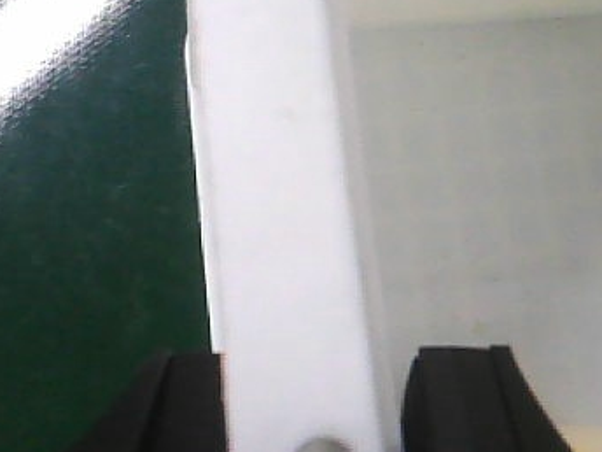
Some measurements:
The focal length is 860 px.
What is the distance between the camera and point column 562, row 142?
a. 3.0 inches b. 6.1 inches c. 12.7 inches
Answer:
c
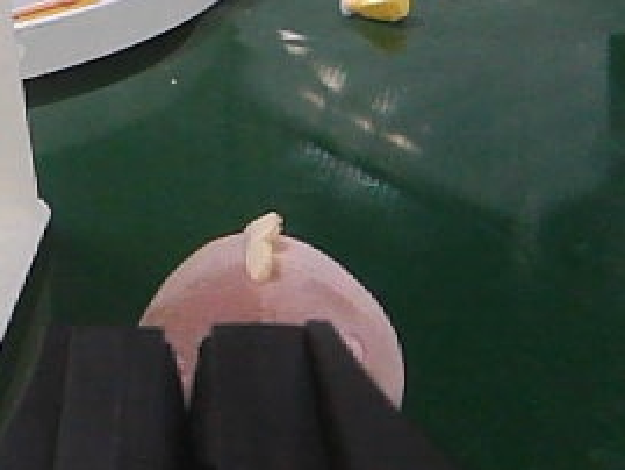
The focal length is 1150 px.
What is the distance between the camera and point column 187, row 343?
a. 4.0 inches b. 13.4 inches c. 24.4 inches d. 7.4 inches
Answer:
b
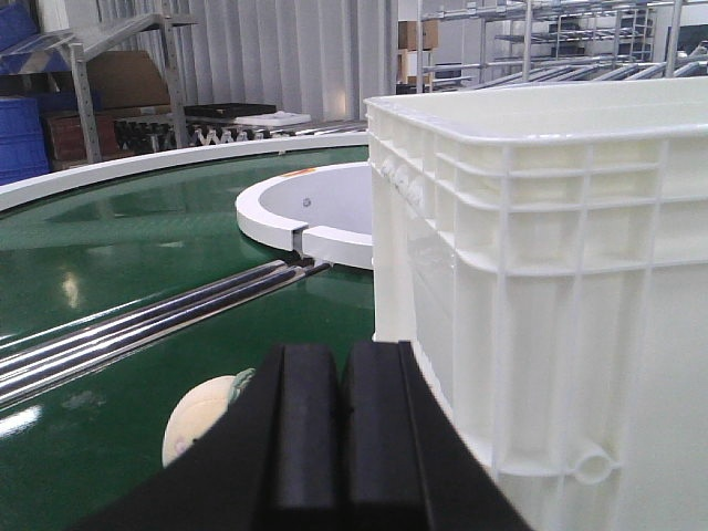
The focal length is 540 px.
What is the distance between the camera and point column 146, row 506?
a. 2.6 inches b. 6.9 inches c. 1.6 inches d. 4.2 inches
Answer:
a
